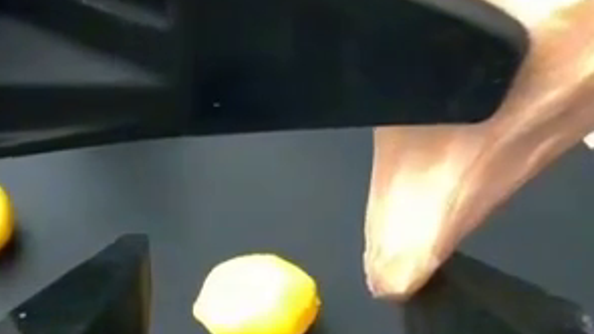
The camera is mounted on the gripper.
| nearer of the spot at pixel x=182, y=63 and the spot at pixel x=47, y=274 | The spot at pixel x=182, y=63 |
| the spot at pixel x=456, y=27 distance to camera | 68 millimeters |
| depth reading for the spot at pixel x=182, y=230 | 467 millimeters |
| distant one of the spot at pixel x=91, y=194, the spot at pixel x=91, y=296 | The spot at pixel x=91, y=194 |
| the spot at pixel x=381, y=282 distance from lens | 91 millimeters |
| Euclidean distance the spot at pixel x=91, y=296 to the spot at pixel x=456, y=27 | 52 millimeters |
